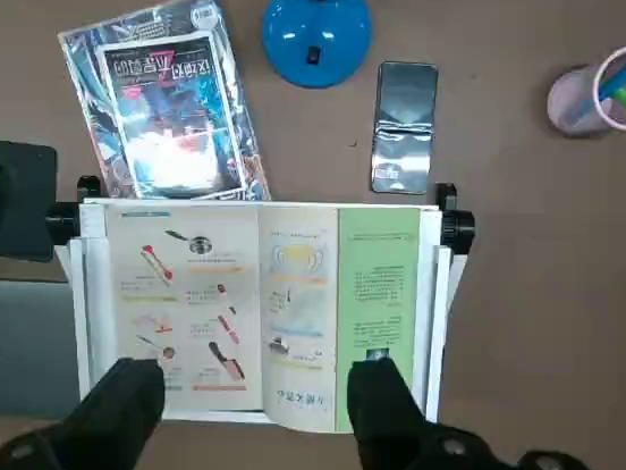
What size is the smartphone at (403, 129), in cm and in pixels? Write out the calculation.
Real span ≈ 16.8 cm
Opposite edges: (398, 192), (409, 62)
Span in the image = √((409 - 398)² + (192 - 62)²) = 130 px
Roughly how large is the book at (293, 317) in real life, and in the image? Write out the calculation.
Real span ≈ 33.5 cm
Opposite edges: (114, 312), (414, 321)
Span in the image = √((414 - 114)² + (321 - 312)²) = 300 px
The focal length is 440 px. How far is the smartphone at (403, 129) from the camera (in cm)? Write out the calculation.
Distance = focal length · real span / span in the image = 440 · 16.8 / 130 = 56.9 cm
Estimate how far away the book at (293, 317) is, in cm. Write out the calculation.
Distance = focal length · real span / span in the image = 440 · 33.5 / 300 = 49.1 cm
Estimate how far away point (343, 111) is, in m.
0.579
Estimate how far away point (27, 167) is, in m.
0.602
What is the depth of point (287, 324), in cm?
46.4
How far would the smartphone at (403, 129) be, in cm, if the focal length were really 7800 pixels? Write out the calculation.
Distance = focal length · real span / span in the image = 7800 · 16.8 / 130 = 1008.0 cm
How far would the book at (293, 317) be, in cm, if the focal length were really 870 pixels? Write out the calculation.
Distance = focal length · real span / span in the image = 870 · 33.5 / 300 = 97.2 cm
